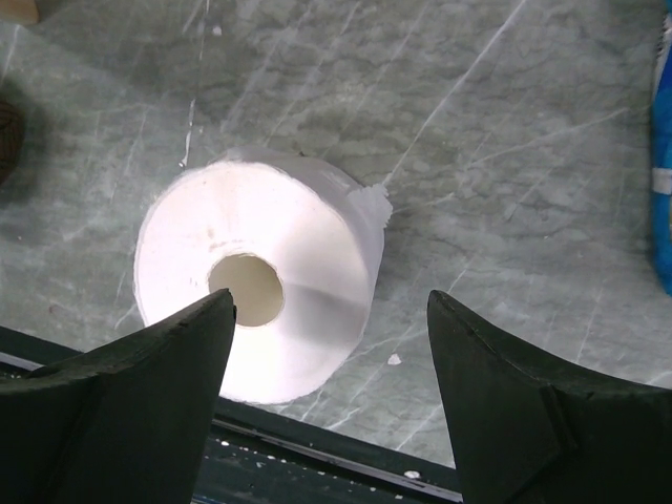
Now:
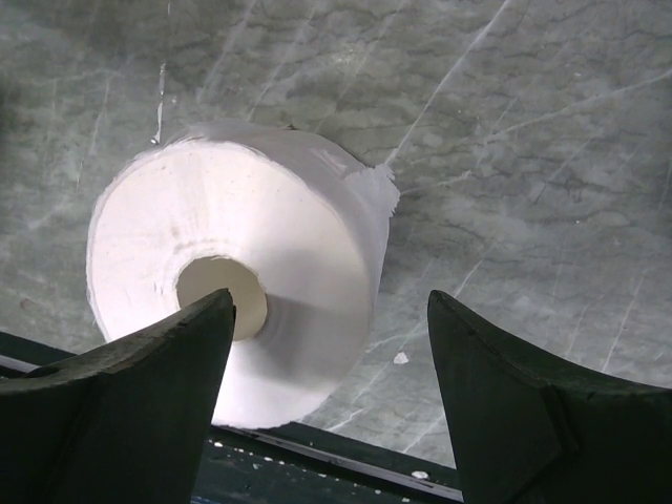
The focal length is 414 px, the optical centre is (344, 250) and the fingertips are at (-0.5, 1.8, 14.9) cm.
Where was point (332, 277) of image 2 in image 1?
[338, 272]
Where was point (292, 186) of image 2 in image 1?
[307, 198]
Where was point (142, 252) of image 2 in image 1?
[182, 250]
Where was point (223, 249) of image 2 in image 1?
[249, 248]
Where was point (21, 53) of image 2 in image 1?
[72, 89]
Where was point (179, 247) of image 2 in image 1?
[213, 246]
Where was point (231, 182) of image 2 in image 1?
[259, 194]
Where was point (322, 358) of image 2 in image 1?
[327, 344]
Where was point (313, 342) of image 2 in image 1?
[320, 328]
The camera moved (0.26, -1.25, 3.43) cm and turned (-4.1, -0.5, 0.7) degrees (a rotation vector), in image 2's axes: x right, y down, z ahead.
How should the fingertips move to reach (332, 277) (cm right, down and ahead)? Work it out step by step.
In image 1: (338, 272)
Lens distortion: small
Corrected for the turn = (338, 272) rotated by (4.1, 0.5, -0.7) degrees = (342, 242)
Parallax in y = 242 − 277 = -35 px
Pixels from centre = 242 − 250 = -8 px
Depth = (focal length × move down − pixels from centre × move ahead) ÷ parallax = (414 × (-1.25) − (-8) × 3.43) ÷ (-35) = (-517.5 − (-27.44)) ÷ (-35) = -490.06 ÷ (-35) = 14.0 cm
Right of the camera = (x − centre x) × depth ÷ focal length = (332 − 344) × 14.0 ÷ 414 = -0.4 cm
Down from the camera = (y − centre y) × depth ÷ focal length = (277 − 250) × 14.0 ÷ 414 = 0.9 cm
Offset = (right, down, depth) − fingertips = (-0.4, 0.9, 14.0) − (-0.5, 1.8, 14.9) = (0.1, -0.9, -0.9) cm
Is that point where the fingertips would close? maybe
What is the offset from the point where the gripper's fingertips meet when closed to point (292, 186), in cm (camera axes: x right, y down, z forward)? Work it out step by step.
In image 1: (307, 198)
Lens distortion: small
Corrected for the turn = (307, 198) rotated by (4.1, 0.5, -0.7) degrees = (309, 168)
Parallax in y = 168 − 186 = -18 px
Pixels from centre = 168 − 250 = -82 px
Depth = (focal length × move down − pixels from centre × move ahead) ÷ parallax = (414 × (-1.25) − (-82) × 3.43) ÷ (-18) = (-517.5 − (-281.26)) ÷ (-18) = -236.24 ÷ (-18) = 13.1 cm
Right of the camera = (x − centre x) × depth ÷ focal length = (292 − 344) × 13.1 ÷ 414 = -1.6 cm
Down from the camera = (y − centre y) × depth ÷ focal length = (186 − 250) × 13.1 ÷ 414 = -2.0 cm
Offset = (right, down, depth) − fingertips = (-1.6, -2.0, 13.1) − (-0.5, 1.8, 14.9) = (-1.1, -3.8, -1.8) cm
Is that point where the fingertips would close? no
